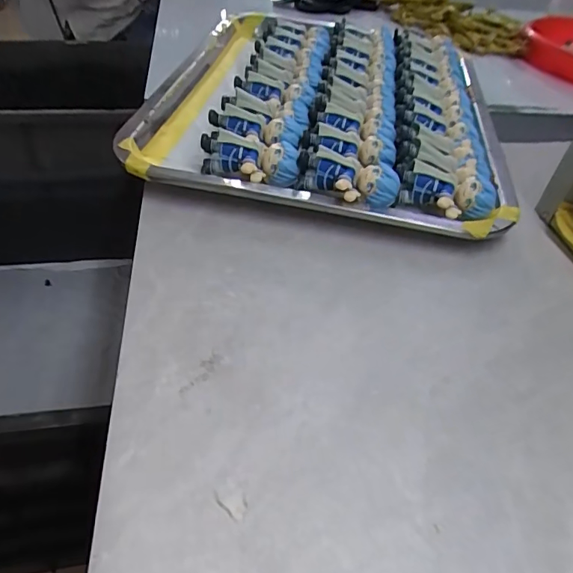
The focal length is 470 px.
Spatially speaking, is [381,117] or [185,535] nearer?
[185,535]

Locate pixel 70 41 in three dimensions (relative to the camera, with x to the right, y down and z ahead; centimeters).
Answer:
(-39.7, -45.1, 86.6)

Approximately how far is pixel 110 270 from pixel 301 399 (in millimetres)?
673

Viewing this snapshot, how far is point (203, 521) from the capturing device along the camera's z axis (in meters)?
0.17

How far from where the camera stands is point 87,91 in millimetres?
808

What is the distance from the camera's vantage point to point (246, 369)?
211mm

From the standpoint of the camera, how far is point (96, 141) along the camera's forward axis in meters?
0.70

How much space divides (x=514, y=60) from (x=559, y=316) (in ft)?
1.50

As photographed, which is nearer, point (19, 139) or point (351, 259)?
point (351, 259)

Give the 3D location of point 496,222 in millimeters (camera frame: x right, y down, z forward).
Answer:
(127, -39, 285)

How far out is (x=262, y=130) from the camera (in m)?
0.32

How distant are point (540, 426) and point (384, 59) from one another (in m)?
0.35

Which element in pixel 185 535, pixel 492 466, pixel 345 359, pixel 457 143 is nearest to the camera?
pixel 185 535

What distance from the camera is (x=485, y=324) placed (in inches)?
9.71

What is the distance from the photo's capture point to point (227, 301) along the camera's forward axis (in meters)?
0.24

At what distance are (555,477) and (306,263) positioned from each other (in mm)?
153

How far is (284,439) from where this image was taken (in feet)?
0.62

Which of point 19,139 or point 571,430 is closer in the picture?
point 571,430

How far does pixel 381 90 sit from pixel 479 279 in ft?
0.61

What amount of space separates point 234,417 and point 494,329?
0.14 m

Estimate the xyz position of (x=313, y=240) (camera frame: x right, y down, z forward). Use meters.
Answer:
(0.016, -0.027, 0.280)

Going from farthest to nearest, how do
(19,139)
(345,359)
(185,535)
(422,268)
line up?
(19,139)
(422,268)
(345,359)
(185,535)

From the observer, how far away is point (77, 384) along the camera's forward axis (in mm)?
681
